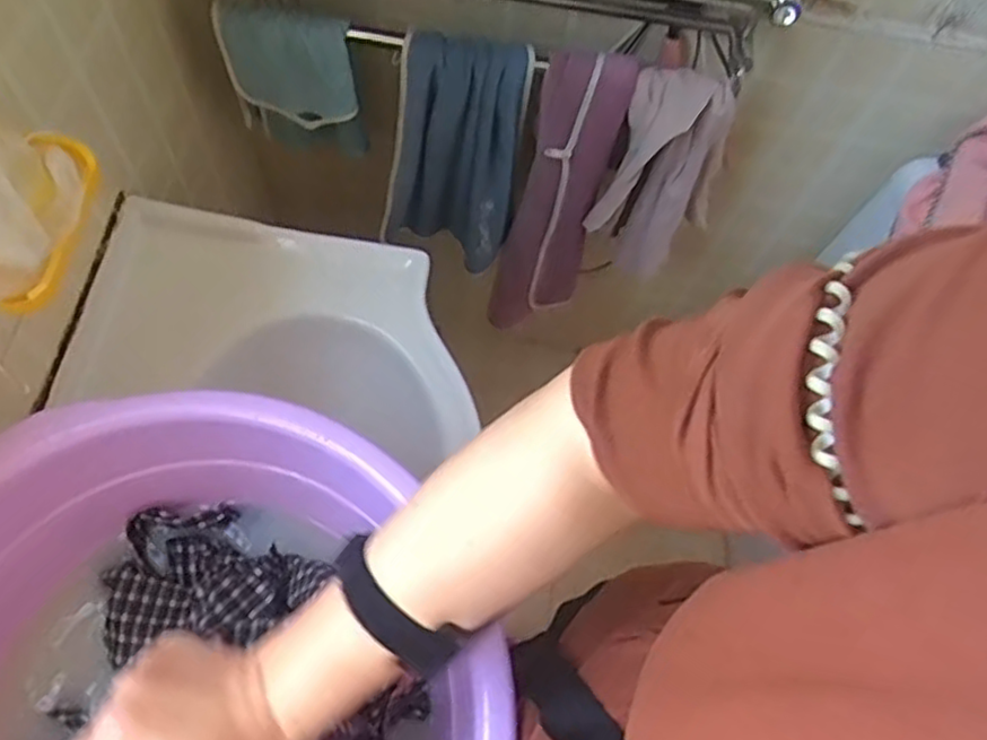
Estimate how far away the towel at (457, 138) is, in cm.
91.6
